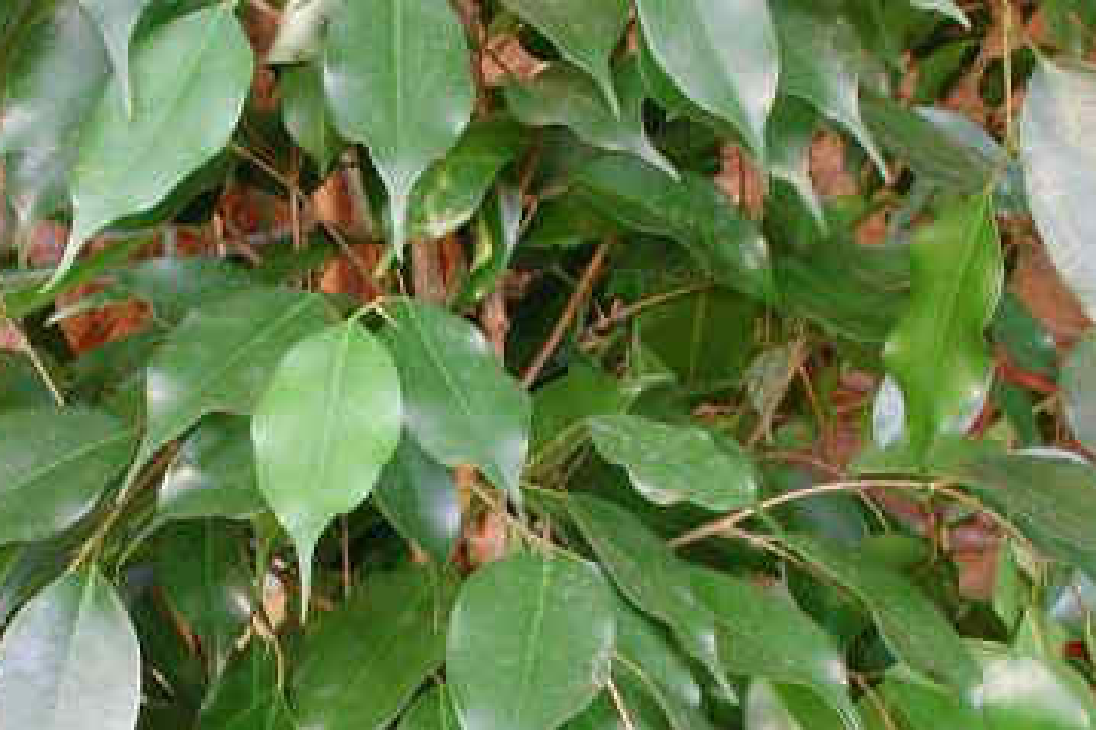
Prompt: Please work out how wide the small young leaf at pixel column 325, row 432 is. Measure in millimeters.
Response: Just about 37 mm.

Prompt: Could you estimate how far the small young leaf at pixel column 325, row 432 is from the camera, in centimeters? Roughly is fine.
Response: It's about 62 cm away.

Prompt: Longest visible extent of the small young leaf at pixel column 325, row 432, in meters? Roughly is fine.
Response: 0.08 m.

